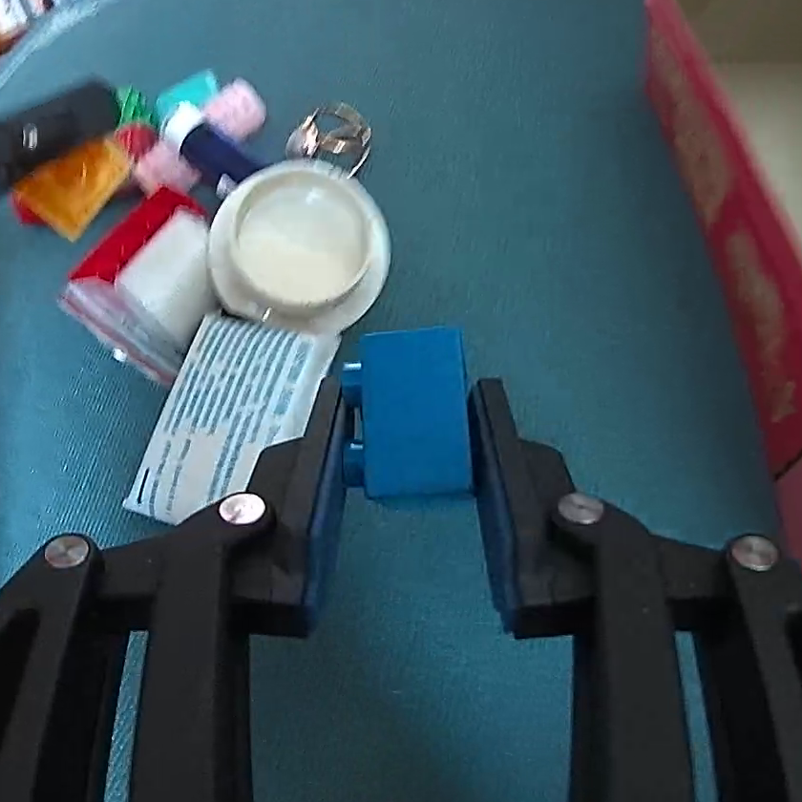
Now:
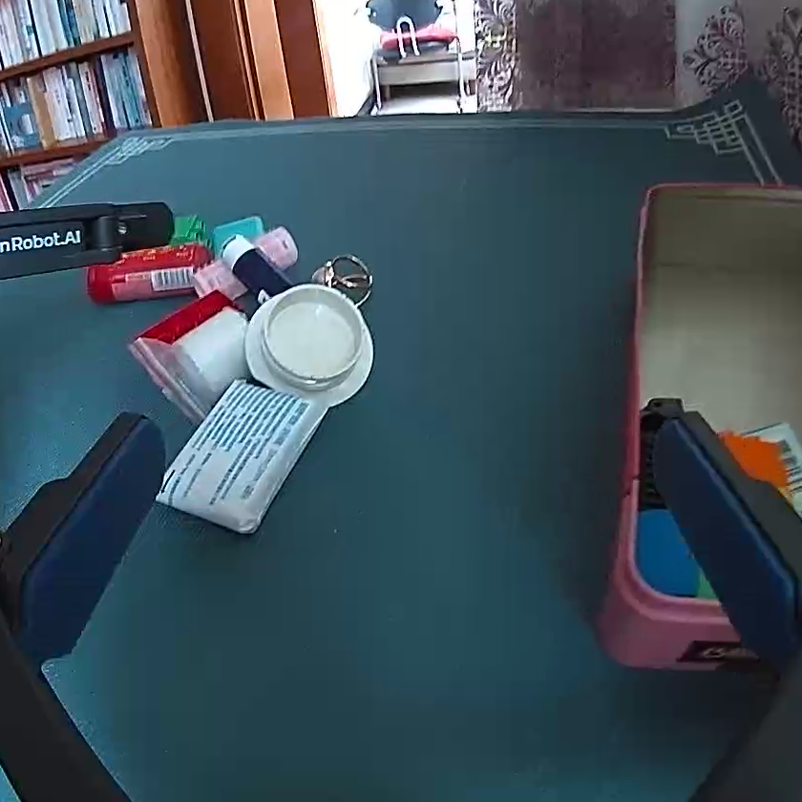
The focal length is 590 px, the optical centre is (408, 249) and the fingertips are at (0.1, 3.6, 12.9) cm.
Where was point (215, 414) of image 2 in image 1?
[186, 375]
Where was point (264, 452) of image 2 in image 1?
[262, 430]
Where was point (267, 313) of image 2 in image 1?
[231, 217]
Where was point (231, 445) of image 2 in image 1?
[215, 423]
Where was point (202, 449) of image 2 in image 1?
[178, 433]
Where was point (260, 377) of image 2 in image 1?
[237, 309]
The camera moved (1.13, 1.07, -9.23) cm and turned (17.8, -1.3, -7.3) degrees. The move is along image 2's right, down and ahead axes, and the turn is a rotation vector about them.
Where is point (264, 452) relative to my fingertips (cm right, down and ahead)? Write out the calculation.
In image 1: (262, 430)
Lens distortion: small
Without the rotation = (262, 430) rotated by (-17.8, 1.3, 7.3) degrees = (216, 633)
Parallax in y = 633 - 452 = 181 px
Pixels from centre = 633 - 249 = 384 px
Depth = (focal length · move down - pixels from centre · move ahead) / parallax = (590 · 1.07 - 384 · (-9.23)) / 181 = (631.3 - (-3544.32)) / 181 = 4175.62 / 181 = 23.1 cm
Right of the camera ≈ -6.0 cm
Down from the camera ≈ 8.4 cm
From the fingertips = (right, down, depth) - fingertips = (-6.0, 8.4, 23.1) - (0.1, 3.6, 12.9) = (-6.1, 4.8, 10.2) cm
Between the fingers? no
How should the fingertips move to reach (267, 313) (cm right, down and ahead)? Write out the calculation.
In image 1: (231, 217)
Lens distortion: small
Without the rotation = (231, 217) rotated by (-17.8, 1.3, 7.3) degrees = (235, 380)
Parallax in y = 380 - 313 = 67 px
Pixels from centre = 380 - 249 = 131 px
Depth = (focal length · move down - pixels from centre · move ahead) / parallax = (590 · 1.07 - 131 · (-9.23)) / 67 = (631.3 - (-1209.13)) / 67 = 1840.43 / 67 = 27.5 cm
Right of the camera ≈ -6.7 cm
Down from the camera ≈ 3.1 cm
From the fingertips = (right, down, depth) - fingertips = (-6.7, 3.1, 27.5) - (0.1, 3.6, 12.9) = (-6.8, -0.5, 14.6) cm
Between the fingers? no
